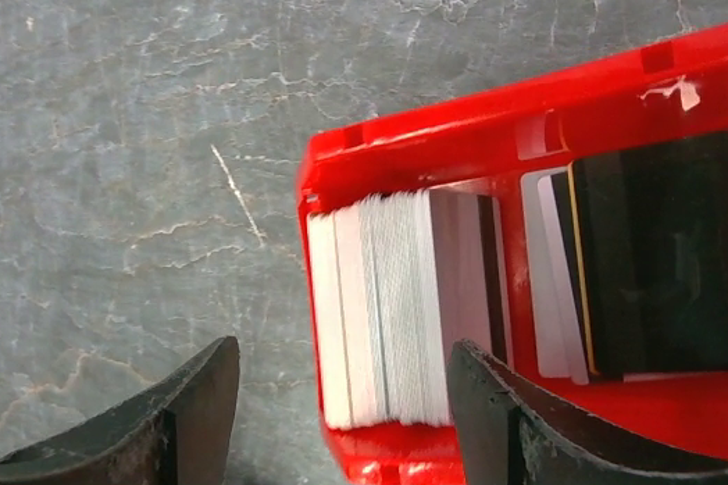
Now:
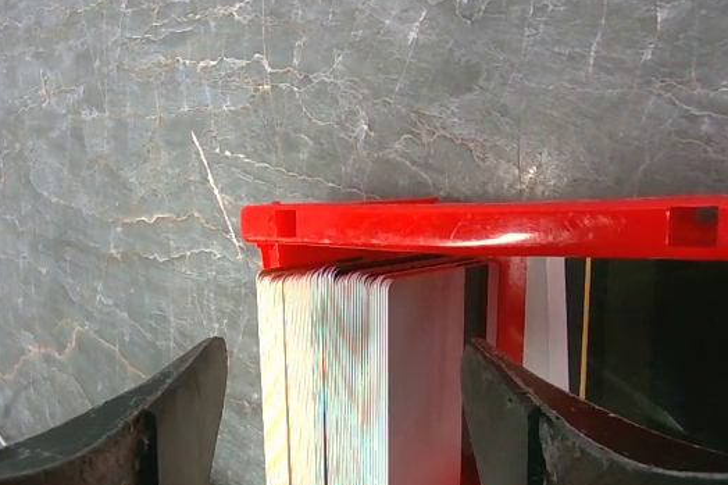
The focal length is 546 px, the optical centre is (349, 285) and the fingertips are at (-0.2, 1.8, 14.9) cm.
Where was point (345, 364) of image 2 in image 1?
[395, 268]
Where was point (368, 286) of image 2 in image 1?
[411, 198]
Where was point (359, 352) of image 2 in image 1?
[407, 254]
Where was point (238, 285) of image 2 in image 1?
[261, 272]
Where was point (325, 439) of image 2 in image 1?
[382, 337]
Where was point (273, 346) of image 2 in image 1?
[326, 272]
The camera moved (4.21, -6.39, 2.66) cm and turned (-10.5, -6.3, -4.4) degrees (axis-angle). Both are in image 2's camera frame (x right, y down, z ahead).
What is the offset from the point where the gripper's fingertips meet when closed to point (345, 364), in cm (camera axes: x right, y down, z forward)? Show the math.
In image 1: (395, 268)
Lens distortion: small
With the camera's turn undone = (395, 268) rotated by (10.5, 6.3, 4.4) degrees = (463, 171)
Parallax in y = 171 - 364 = -193 px
Pixels from centre = 171 - 285 = -114 px
Depth = (focal length · move down - pixels from centre · move ahead) / parallax = (546 · (-6.39) - (-114) · 2.66) / (-193) = (-3488.94 - (-303.24)) / (-193) = -3185.7 / (-193) = 16.5 cm
Right of the camera = (x - centre x) · depth / focal length = (345 - 349) · 16.5 / 546 = -0.1 cm
Down from the camera = (y - centre y) · depth / focal length = (364 - 285) · 16.5 / 546 = 2.4 cm
Offset = (right, down, depth) - fingertips = (-0.1, 2.4, 16.5) - (-0.2, 1.8, 14.9) = (0.1, 0.6, 1.6) cm
Would the fingertips close on that exact spot? maybe
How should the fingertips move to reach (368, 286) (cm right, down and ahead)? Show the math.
In image 1: (411, 198)
Lens distortion: small
With the camera's turn undone = (411, 198) rotated by (10.5, 6.3, 4.4) degrees = (488, 96)
Parallax in y = 96 - 286 = -190 px
Pixels from centre = 96 - 285 = -189 px
Depth = (focal length · move down - pixels from centre · move ahead) / parallax = (546 · (-6.39) - (-189) · 2.66) / (-190) = (-3488.94 - (-502.74)) / (-190) = -2986.2 / (-190) = 15.7 cm
Right of the camera = (x - centre x) · depth / focal length = (368 - 349) · 15.7 / 546 = 0.5 cm
Down from the camera = (y - centre y) · depth / focal length = (286 - 285) · 15.7 / 546 = 0.0 cm
Offset = (right, down, depth) - fingertips = (0.5, 0.0, 15.7) - (-0.2, 1.8, 14.9) = (0.7, -1.8, 0.8) cm
Would the fingertips close on that exact spot? no
